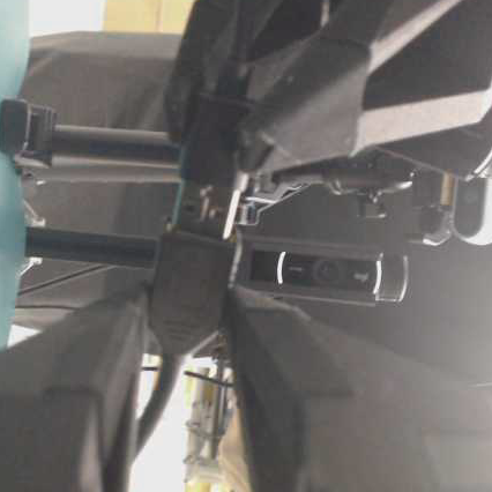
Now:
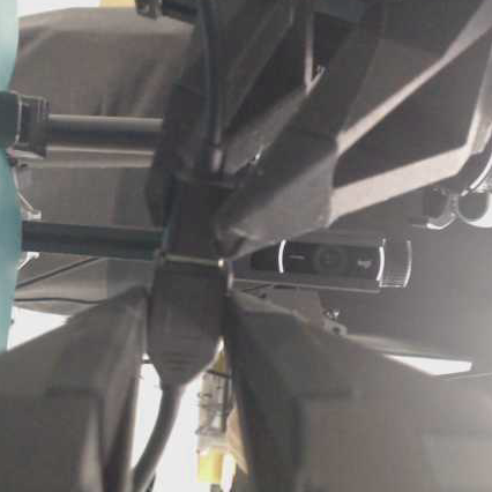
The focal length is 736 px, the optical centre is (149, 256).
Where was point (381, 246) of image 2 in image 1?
[379, 260]
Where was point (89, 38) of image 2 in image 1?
[94, 59]
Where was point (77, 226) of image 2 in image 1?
[81, 234]
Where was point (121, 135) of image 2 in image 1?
[126, 147]
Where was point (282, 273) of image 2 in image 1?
[281, 284]
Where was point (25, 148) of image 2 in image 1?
[32, 156]
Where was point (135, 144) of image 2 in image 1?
[139, 156]
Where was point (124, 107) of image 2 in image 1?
[127, 127]
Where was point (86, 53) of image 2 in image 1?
[91, 74]
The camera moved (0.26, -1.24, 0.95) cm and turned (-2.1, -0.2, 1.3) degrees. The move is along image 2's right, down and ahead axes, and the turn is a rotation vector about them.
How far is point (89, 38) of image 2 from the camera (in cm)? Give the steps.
Match in image 1: (94, 59)
Lens distortion: small
Without the rotation = (94, 59) rotated by (2.1, 0.2, -1.3) degrees = (91, 31)
Disparity in y = 31 - 38 = -7 px, too small to triangulate
Depth by eye ~ 104.0 cm
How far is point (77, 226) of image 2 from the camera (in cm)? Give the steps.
Match in image 1: (81, 234)
Lens distortion: small
Without the rotation = (81, 234) rotated by (2.1, 0.2, -1.3) degrees = (83, 208)
Disparity in y = 208 - 226 = -18 px
Pixels from centre = 208 - 256 = -48 px
Depth = (focal length * move down - pixels from centre * move ahead) / disparity = (736 * (-1.24) - (-48) * 0.95) / (-18) = (-912.64 - (-45.6)) / (-18) = -867.04 / (-18) = 48.2 cm
